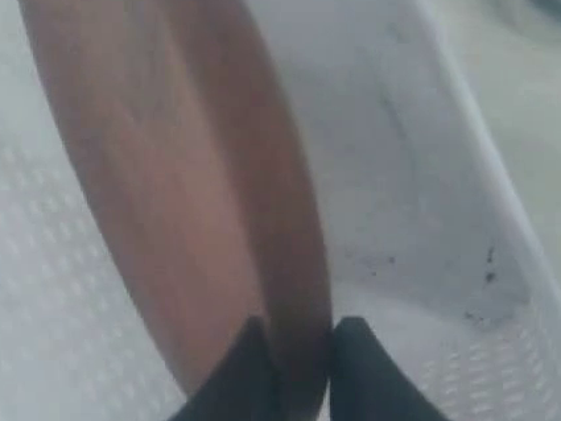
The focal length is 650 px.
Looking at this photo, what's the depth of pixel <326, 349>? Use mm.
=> About 113 millimetres.
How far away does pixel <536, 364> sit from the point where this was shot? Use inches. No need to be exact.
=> About 9 inches.
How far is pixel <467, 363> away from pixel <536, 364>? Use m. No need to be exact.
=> About 0.02 metres.
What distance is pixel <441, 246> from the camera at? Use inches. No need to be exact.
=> About 9 inches.
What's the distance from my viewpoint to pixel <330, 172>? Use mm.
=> About 229 millimetres.
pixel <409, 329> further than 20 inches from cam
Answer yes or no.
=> No.
